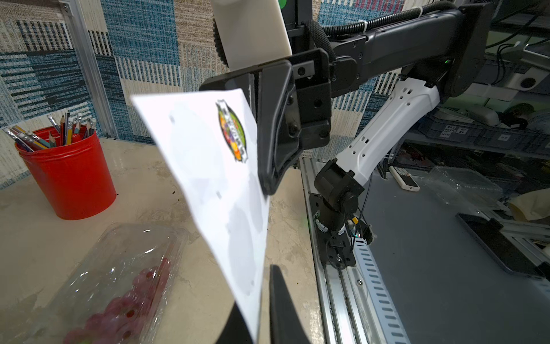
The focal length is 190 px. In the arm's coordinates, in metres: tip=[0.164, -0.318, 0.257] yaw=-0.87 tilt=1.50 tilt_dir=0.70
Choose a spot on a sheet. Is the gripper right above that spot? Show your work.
Sheet: pixel (208, 166)
Going straight down, the gripper lands at: (266, 275)
Offset right in the image ≈ -0.021 m
Offset up in the image ≈ -0.011 m (as if seen from straight overhead; perspective puts the point's pixel above the landing spot)
Image right, in the arm's axes = (cos(yaw), sin(yaw)) = (cos(-0.87), sin(-0.87)) = (0.645, -0.764)
Image up, in the arm's axes = (-sin(yaw), cos(yaw)) = (0.764, 0.645)
Move = offset right * image right + offset up * image up = -0.021 * (0.645, -0.764) + (-0.011) * (0.764, 0.645) = (-0.022, 0.009) m
New position = tip + move = (0.164, -0.318) + (-0.022, 0.009) = (0.142, -0.309) m
Distance to move = sqrt((-0.022)^2 + 0.009^2) = 0.024 m
Lined up (within 0.02 m)? 0.024 >= 0.02, so no
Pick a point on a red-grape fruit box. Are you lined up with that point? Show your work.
Red-grape fruit box: pixel (119, 286)
Going straight down, the gripper lands at: (266, 275)
Offset right in the image ≈ -0.216 m
Offset up in the image ≈ 0.117 m (as if seen from straight overhead; perspective puts the point's pixel below the landing spot)
Image right, in the arm's axes = (cos(yaw), sin(yaw)) = (cos(-0.87), sin(-0.87)) = (0.645, -0.764)
Image up, in the arm's axes = (-sin(yaw), cos(yaw)) = (0.764, 0.645)
Move = offset right * image right + offset up * image up = -0.216 * (0.645, -0.764) + 0.117 * (0.764, 0.645) = (-0.050, 0.240) m
New position = tip + move = (0.164, -0.318) + (-0.050, 0.240) = (0.114, -0.078) m
Distance to move = sqrt((-0.050)^2 + 0.240^2) = 0.245 m
Lined up (within 0.02 m)? 0.245 >= 0.02, so no
